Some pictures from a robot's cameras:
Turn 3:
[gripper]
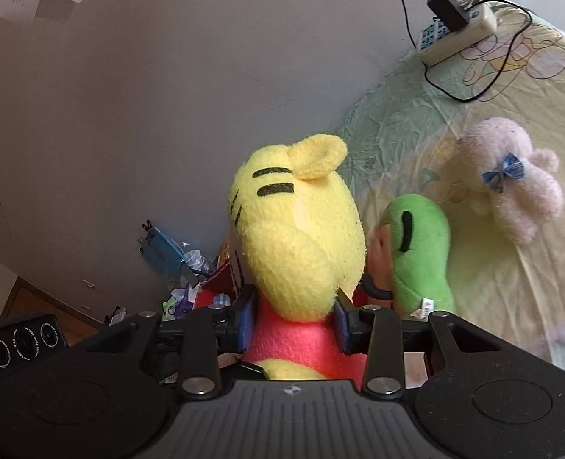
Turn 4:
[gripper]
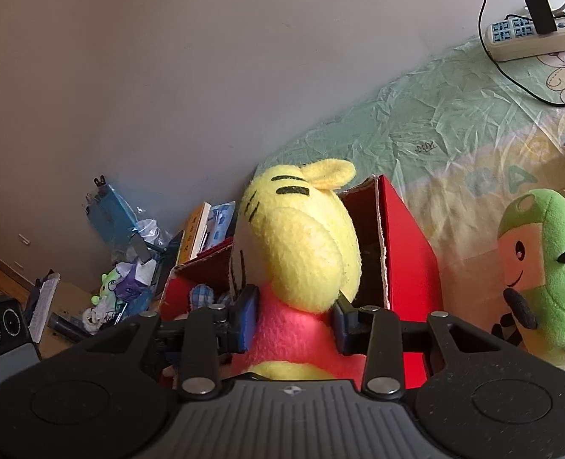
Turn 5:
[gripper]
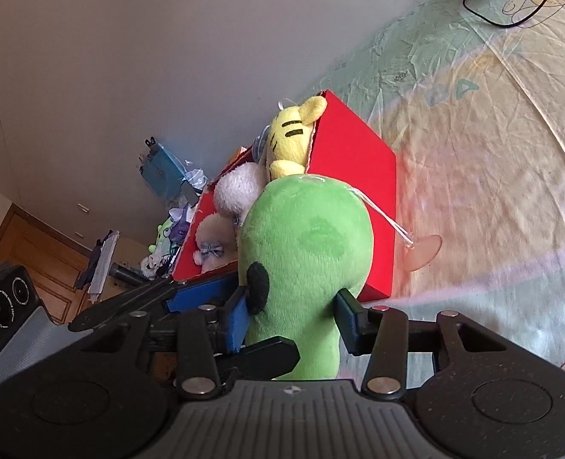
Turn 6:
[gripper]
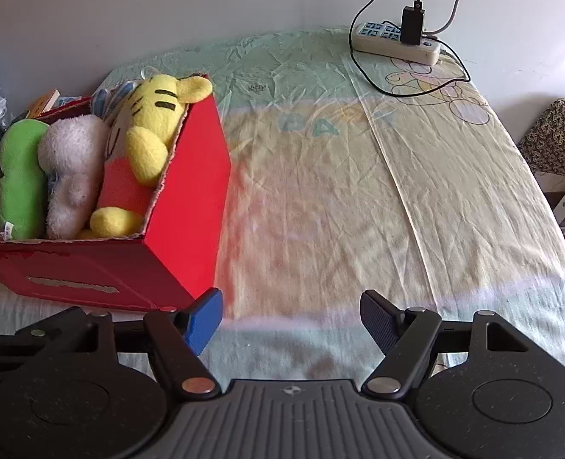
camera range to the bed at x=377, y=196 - 333 mm
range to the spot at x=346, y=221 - 319 mm
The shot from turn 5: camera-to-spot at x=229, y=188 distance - 345 mm
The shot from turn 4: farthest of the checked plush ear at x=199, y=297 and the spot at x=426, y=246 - the checked plush ear at x=199, y=297
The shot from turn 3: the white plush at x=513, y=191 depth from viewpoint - 215 mm
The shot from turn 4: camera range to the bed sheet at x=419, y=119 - 441 mm
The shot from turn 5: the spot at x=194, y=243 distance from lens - 496 mm
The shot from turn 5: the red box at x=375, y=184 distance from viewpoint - 325 mm
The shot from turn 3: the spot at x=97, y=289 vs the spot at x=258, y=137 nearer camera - the spot at x=258, y=137
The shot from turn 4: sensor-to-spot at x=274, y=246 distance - 116 mm
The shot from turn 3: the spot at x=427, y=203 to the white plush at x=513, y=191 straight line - 88 mm
